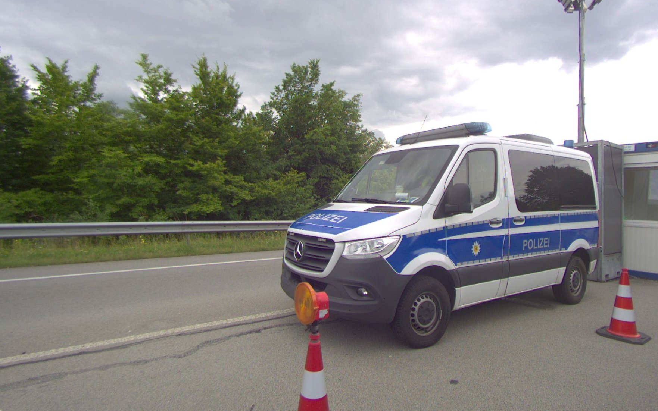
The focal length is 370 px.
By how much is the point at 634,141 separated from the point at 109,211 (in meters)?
16.0

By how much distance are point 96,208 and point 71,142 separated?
7.94 ft

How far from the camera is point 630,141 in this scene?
775 centimetres

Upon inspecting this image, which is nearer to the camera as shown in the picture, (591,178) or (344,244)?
(344,244)

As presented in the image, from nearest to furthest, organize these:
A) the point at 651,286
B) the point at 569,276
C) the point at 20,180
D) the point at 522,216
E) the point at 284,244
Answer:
the point at 284,244, the point at 522,216, the point at 569,276, the point at 651,286, the point at 20,180

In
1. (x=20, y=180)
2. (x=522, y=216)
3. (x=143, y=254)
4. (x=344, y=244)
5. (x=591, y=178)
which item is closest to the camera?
(x=344, y=244)

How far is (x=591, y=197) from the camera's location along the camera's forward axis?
5822 millimetres

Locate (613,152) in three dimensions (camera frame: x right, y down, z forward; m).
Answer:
(6.21, -1.12, 7.87)

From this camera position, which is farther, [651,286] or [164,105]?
[164,105]

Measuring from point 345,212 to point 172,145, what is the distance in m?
14.1

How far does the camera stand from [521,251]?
4780mm

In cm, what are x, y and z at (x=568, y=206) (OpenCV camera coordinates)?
(353, 2, 534)

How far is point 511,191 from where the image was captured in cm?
471

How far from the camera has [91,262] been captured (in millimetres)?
7649

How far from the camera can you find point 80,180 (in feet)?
43.4

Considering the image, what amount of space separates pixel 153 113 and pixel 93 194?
3988 millimetres

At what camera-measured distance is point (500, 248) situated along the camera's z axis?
446 centimetres

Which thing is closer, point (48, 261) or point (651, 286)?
point (651, 286)

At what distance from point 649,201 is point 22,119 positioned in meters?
22.5

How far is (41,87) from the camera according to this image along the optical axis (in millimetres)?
14061

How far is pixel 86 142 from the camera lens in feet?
50.5

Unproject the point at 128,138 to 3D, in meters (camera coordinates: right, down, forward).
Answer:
(-7.73, -2.49, 14.37)

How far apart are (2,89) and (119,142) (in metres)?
4.00
